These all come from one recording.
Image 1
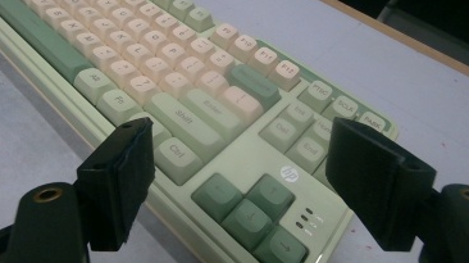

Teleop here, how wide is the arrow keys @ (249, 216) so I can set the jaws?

1.7 cm.

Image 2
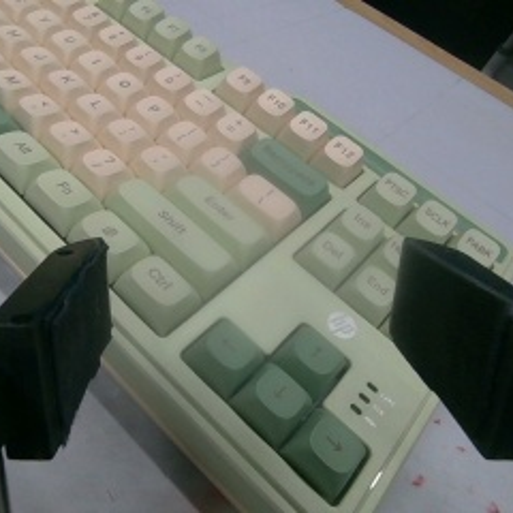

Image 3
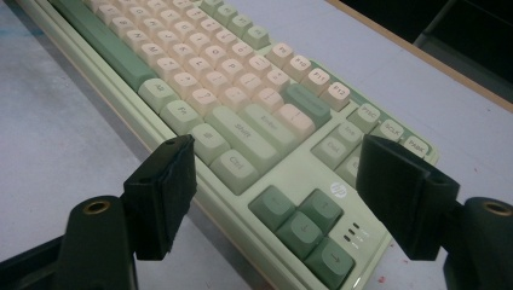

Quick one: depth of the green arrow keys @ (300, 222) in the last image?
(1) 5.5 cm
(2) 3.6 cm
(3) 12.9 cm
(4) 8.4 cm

(3) 12.9 cm

